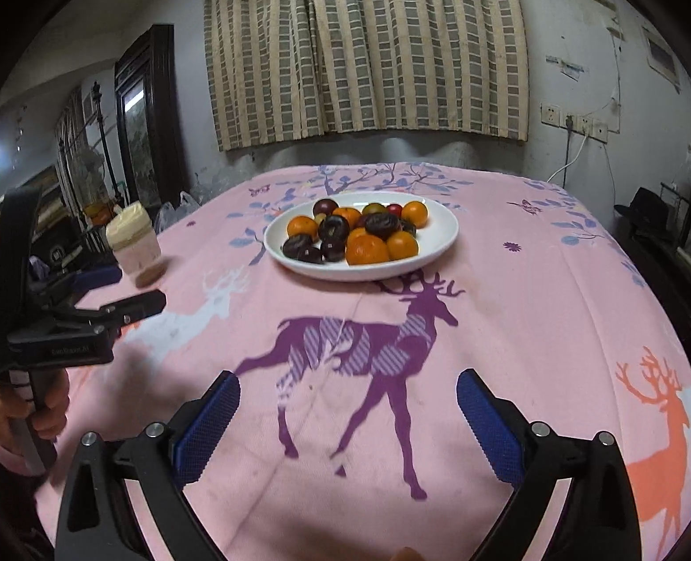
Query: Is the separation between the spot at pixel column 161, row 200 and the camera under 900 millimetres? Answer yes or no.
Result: no
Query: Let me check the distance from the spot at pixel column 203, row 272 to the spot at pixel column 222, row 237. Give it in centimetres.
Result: 10.8 centimetres
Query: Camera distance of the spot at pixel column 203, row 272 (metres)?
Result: 0.353 metres
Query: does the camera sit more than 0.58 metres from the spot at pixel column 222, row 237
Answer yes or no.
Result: no
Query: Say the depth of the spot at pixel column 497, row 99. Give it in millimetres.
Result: 696 millimetres
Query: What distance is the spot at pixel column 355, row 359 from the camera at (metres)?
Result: 0.208 metres
